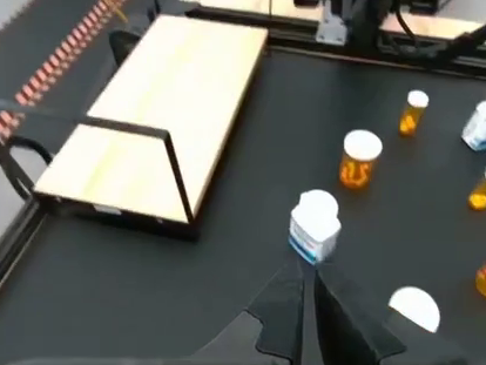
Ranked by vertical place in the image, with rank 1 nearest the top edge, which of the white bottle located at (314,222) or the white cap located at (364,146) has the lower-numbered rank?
the white cap
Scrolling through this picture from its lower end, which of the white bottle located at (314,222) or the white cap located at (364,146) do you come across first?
the white bottle
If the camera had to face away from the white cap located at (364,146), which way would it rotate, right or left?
left
